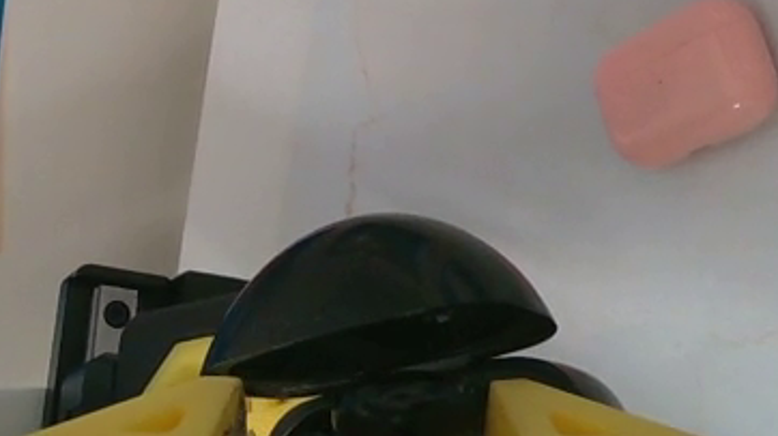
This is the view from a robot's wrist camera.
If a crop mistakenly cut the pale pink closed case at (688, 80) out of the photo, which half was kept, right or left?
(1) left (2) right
(1)
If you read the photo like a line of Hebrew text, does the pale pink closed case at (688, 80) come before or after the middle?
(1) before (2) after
(1)
